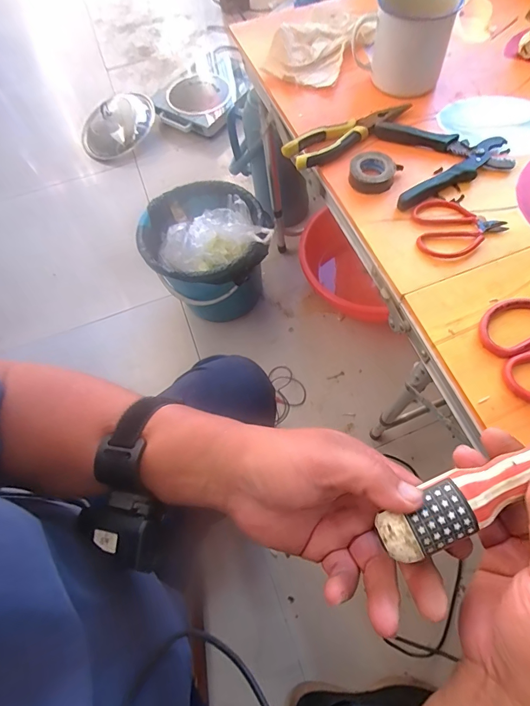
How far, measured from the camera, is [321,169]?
48.6 cm

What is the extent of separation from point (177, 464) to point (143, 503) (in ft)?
0.137

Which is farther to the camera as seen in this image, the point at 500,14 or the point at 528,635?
the point at 500,14

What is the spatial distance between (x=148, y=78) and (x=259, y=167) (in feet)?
3.494

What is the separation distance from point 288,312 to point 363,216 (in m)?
0.600

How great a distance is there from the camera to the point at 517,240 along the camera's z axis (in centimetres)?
40.3

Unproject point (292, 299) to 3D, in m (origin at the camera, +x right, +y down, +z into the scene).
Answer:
(0.081, -0.146, 1.048)

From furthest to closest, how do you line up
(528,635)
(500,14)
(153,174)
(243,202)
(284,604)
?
1. (153,174)
2. (243,202)
3. (284,604)
4. (500,14)
5. (528,635)

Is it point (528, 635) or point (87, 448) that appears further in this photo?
point (87, 448)

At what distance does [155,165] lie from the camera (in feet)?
4.675

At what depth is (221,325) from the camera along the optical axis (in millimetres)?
1064

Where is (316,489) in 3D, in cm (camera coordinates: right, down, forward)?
(3.1, 7.8, 21.4)

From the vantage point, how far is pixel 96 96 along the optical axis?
2122 millimetres

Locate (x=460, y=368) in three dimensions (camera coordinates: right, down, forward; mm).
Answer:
(192, 15, 355)

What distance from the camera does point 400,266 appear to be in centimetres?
41.1

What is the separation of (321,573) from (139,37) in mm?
2226

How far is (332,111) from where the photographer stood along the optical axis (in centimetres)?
55.1

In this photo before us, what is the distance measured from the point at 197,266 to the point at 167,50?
1.482 meters

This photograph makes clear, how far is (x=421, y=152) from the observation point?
472 millimetres

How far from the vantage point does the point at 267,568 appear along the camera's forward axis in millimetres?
774

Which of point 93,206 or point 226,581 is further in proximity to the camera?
point 93,206

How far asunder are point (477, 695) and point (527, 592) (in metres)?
0.060

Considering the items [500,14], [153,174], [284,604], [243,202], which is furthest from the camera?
[153,174]
